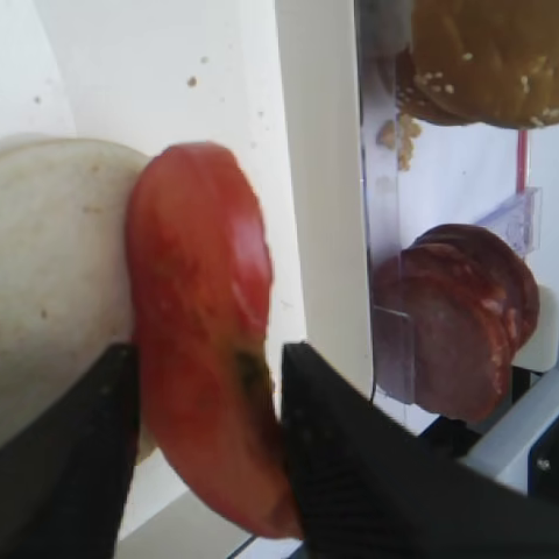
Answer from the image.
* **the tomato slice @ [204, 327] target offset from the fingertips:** left: 0.2 centimetres, up: 1.4 centimetres, back: 0.1 centimetres
